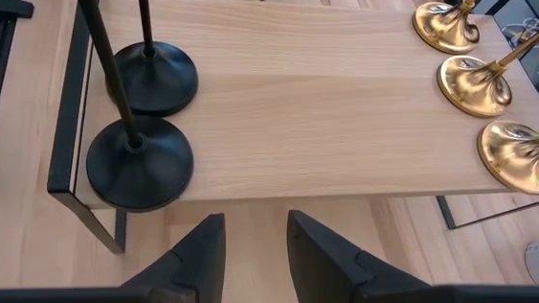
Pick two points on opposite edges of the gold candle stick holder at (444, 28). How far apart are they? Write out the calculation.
Real size ≈ 6.0 cm
Opposite edges: (415, 30), (474, 24)
Apparent size = √((474 − 415)² + (30 − 24)²) = 59 px
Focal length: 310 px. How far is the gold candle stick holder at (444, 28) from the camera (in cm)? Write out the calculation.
Depth = focal length × real size ÷ apparent size = 310 × 6.0 ÷ 59 = 31.5 cm
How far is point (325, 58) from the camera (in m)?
0.278
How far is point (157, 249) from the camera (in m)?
0.327
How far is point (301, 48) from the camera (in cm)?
27.8
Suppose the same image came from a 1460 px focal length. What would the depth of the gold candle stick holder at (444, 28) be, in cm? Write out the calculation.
Depth = focal length × real size ÷ apparent size = 1460 × 6.0 ÷ 59 = 148.5 cm
